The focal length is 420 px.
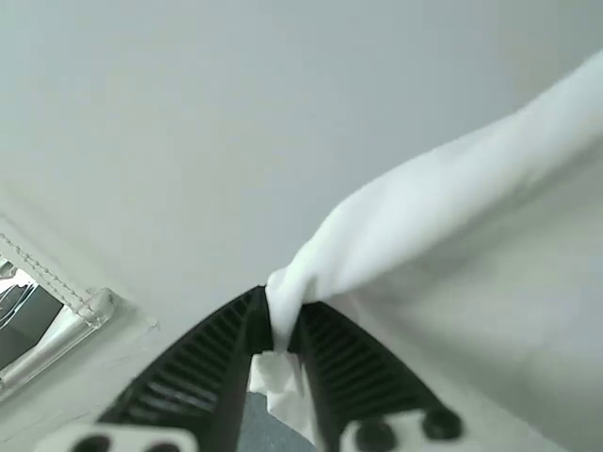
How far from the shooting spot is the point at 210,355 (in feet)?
0.323

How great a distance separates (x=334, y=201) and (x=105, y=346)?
1.329ft

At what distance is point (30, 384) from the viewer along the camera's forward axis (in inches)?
25.47

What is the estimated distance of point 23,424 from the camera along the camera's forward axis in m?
0.689

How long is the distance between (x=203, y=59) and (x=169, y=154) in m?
0.117

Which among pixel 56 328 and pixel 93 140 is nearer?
pixel 93 140

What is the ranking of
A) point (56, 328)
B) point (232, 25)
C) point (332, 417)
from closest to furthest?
point (332, 417) → point (232, 25) → point (56, 328)

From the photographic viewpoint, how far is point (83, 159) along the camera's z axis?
50.1 centimetres

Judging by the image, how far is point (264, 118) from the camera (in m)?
0.492

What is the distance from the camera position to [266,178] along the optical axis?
1.739ft

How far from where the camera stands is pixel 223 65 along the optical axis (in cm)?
46.1

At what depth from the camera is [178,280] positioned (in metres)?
0.597

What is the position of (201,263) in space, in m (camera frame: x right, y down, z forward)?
(-0.136, 0.050, 0.585)

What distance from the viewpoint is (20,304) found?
2.030ft

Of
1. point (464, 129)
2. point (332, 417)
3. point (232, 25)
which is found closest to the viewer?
point (332, 417)

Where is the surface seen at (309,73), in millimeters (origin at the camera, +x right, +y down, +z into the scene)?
(11, -170, 472)

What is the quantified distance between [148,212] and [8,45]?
0.226 meters

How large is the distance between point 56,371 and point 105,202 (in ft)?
0.983

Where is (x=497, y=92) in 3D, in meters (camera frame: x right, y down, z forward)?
(0.233, -0.158, 0.503)

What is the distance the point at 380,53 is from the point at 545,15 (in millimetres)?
184

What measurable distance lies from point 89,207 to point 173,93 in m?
0.182
